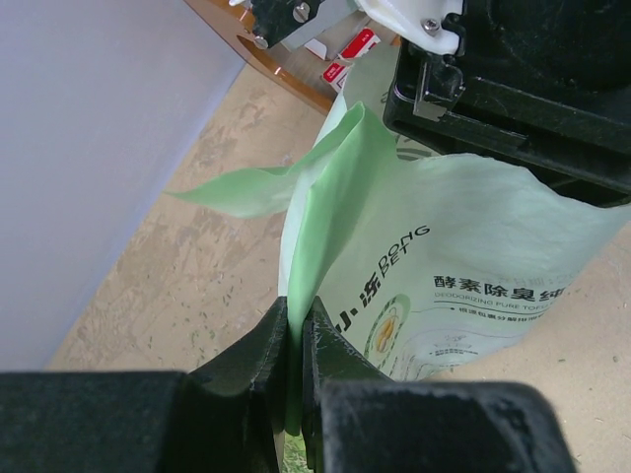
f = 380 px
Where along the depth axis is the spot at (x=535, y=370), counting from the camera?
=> 341 mm
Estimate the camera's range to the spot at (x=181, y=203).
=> 534 mm
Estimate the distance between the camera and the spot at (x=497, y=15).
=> 121 mm
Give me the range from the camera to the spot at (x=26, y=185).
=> 432 mm
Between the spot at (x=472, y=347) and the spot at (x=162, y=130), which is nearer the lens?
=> The spot at (x=472, y=347)
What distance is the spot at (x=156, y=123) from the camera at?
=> 497 mm
